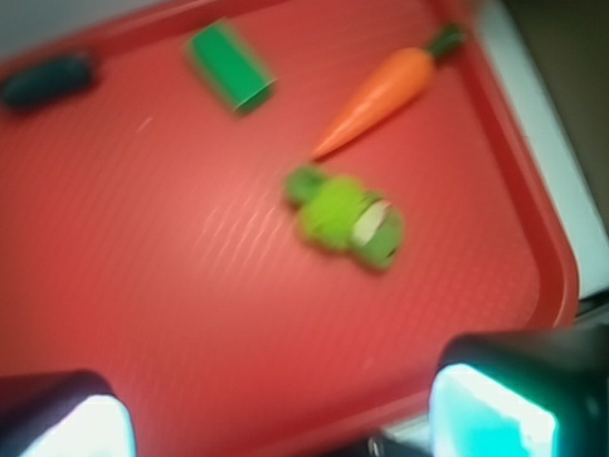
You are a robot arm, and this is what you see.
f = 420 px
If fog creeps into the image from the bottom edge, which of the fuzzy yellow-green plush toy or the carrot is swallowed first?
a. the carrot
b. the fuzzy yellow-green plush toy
b
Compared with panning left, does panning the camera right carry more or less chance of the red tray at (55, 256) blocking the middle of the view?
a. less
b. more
a
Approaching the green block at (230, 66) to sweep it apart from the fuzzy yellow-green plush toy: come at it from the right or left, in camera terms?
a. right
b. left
a
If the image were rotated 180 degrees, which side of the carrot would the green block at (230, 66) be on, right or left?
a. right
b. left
a
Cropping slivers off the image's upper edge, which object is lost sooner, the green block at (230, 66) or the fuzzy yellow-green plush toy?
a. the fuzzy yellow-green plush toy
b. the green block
b
